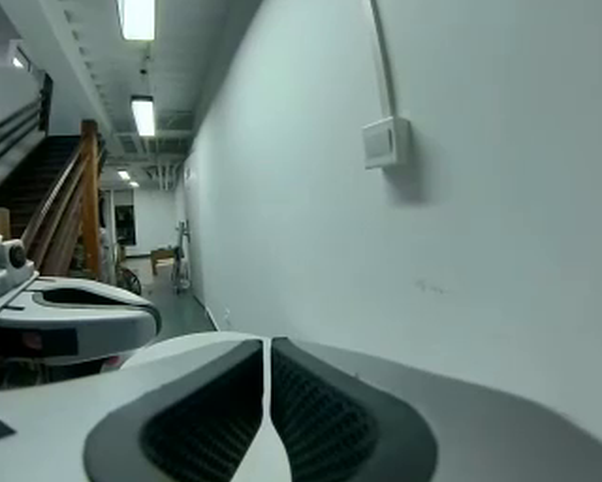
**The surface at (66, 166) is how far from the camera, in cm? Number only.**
187

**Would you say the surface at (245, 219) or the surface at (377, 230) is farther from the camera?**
surface at (245, 219)

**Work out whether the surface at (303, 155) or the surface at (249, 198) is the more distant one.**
surface at (249, 198)

